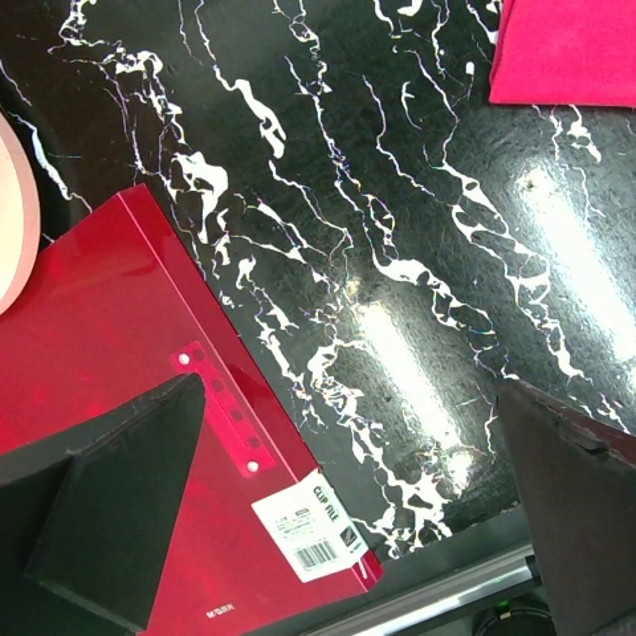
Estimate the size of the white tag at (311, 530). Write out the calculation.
Physical span: about 7.0 cm
Opposite edges: (286, 488), (337, 572)
Span in pixels = sqrt((337 - 286)^2 + (572 - 488)^2) = 98 px
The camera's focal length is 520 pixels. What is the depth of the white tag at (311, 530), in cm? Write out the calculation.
Depth = focal length * physical span / span in pixels = 520 * 7.0 / 98 = 37.1 cm
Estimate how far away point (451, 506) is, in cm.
35.1
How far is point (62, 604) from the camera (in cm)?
7.8
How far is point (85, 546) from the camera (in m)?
0.08
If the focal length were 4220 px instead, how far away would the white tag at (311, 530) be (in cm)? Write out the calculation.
Depth = focal length * physical span / span in pixels = 4220 * 7.0 / 98 = 301.4 cm
